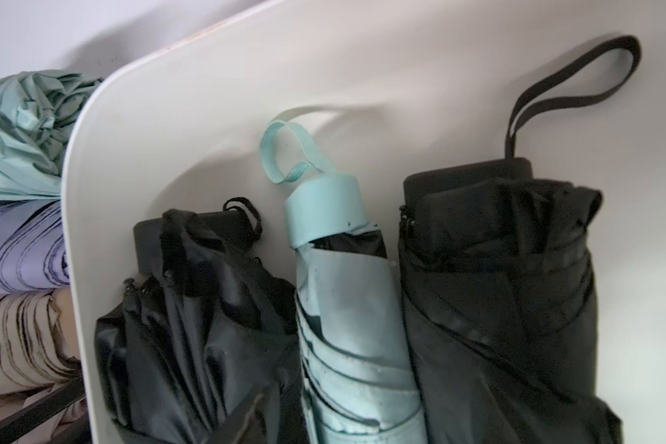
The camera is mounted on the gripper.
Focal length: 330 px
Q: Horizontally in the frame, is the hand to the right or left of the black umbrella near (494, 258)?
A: left
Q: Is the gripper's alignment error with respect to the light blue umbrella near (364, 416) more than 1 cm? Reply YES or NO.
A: YES
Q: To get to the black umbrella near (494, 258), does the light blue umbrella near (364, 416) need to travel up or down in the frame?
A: up
